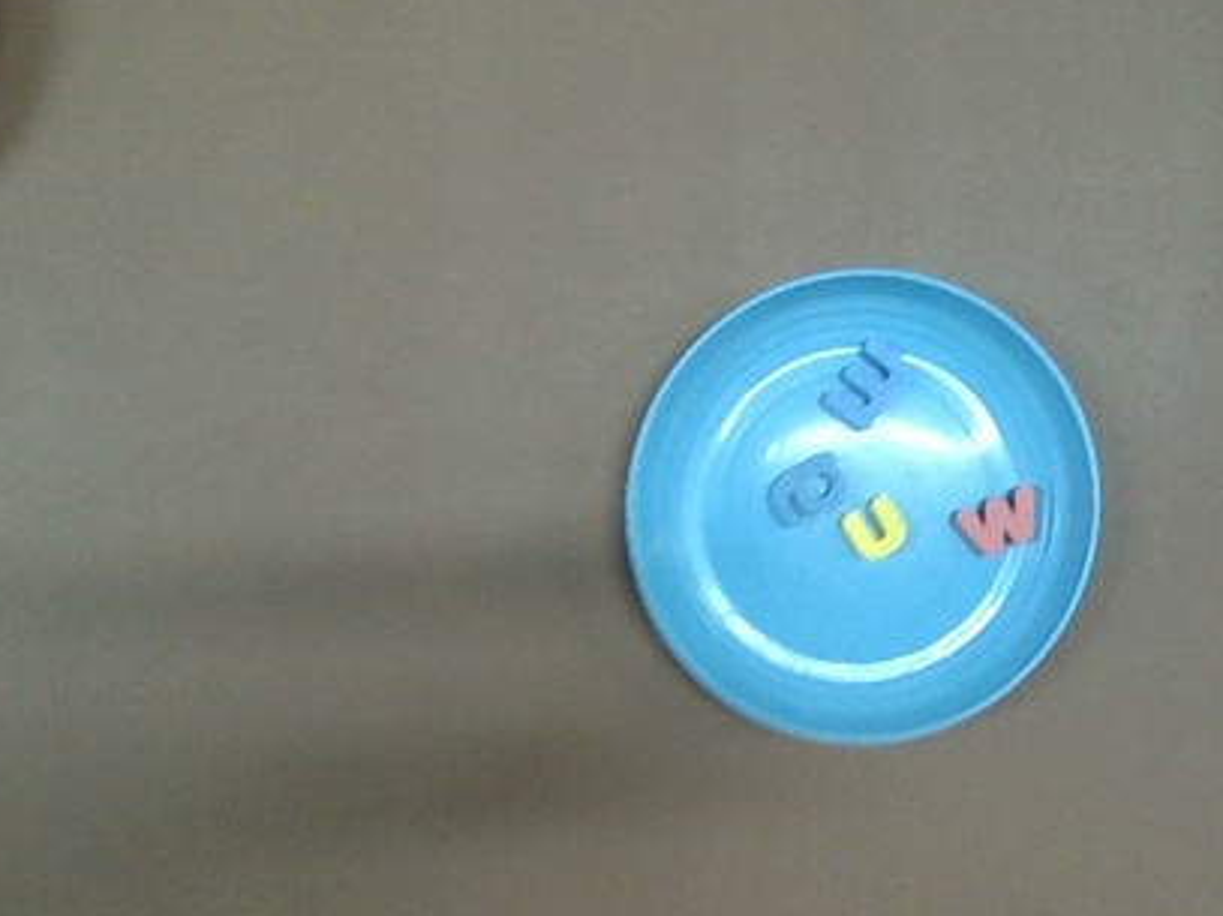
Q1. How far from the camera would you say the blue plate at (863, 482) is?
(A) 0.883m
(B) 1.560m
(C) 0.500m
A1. C

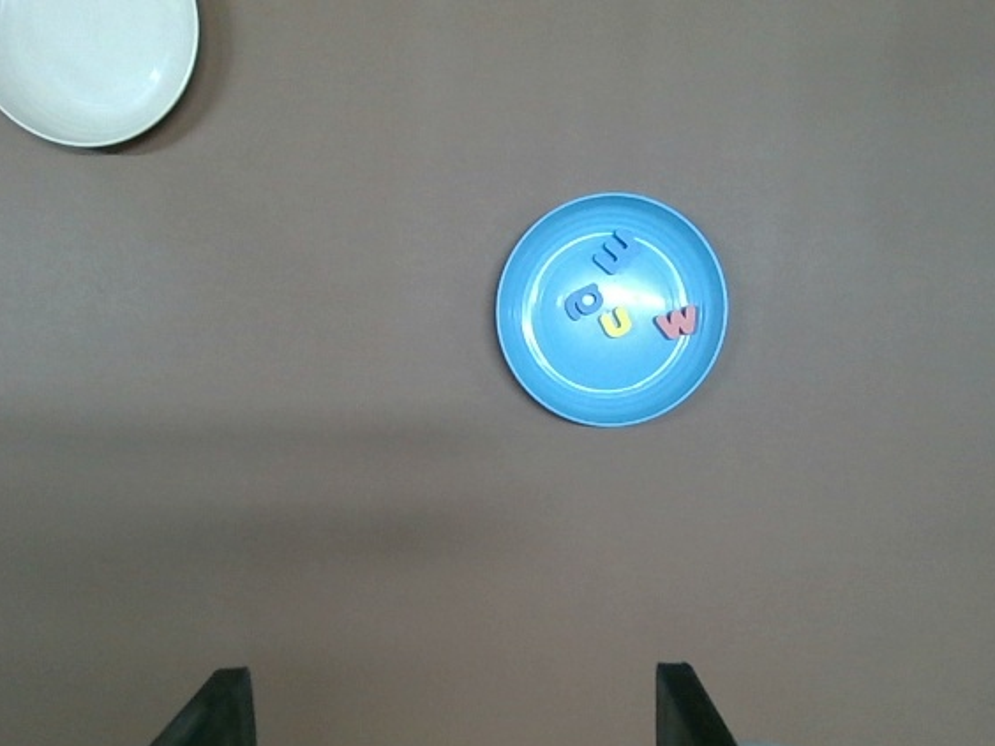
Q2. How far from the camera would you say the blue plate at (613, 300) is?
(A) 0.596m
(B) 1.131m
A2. A

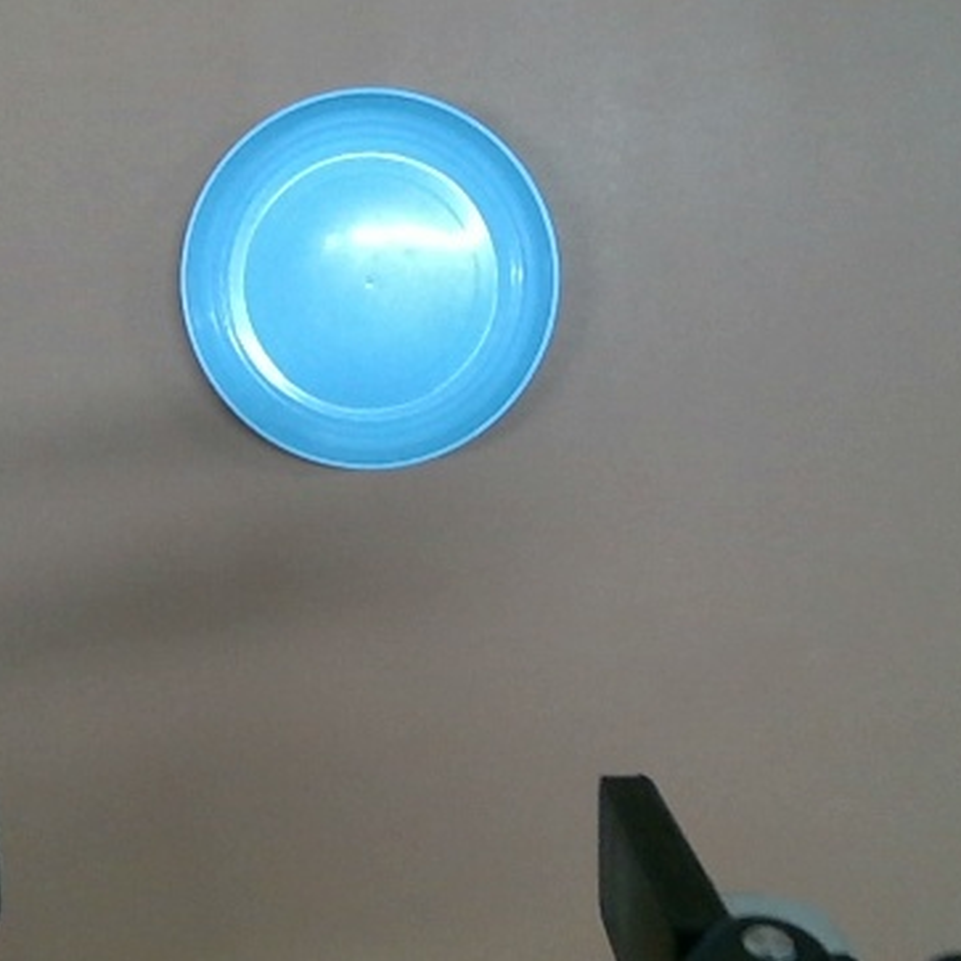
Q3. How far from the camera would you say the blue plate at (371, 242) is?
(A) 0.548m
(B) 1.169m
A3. A

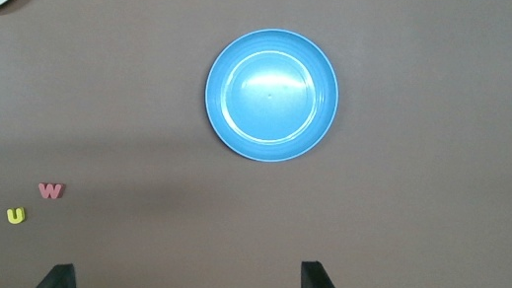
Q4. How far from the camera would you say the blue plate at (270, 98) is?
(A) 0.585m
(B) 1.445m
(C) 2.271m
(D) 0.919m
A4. A

